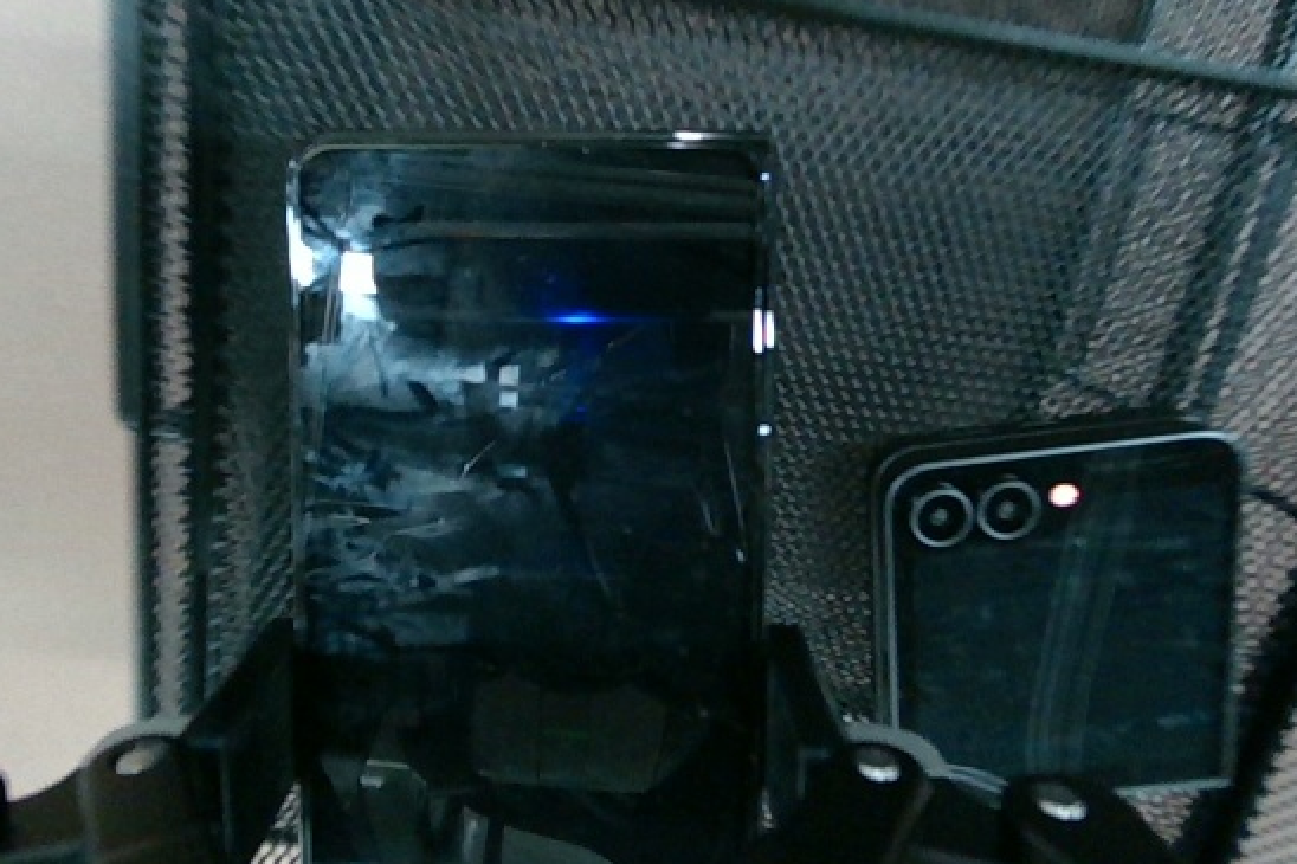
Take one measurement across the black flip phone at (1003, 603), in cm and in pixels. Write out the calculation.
Actual span ≈ 7.2 cm
Endpoints: (876, 603), (1231, 603)
Span in the image = 1231 - 876 = 355 px
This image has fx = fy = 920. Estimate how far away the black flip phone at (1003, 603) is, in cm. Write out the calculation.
Distance = focal length × actual span / span in the image = 920 × 7.2 / 355 = 18.7 cm
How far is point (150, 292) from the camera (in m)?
0.16
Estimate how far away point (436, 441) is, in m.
0.14
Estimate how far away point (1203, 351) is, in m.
0.25
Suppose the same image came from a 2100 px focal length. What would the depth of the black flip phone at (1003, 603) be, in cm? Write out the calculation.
Distance = focal length × actual span / span in the image = 2100 × 7.2 / 355 = 42.6 cm
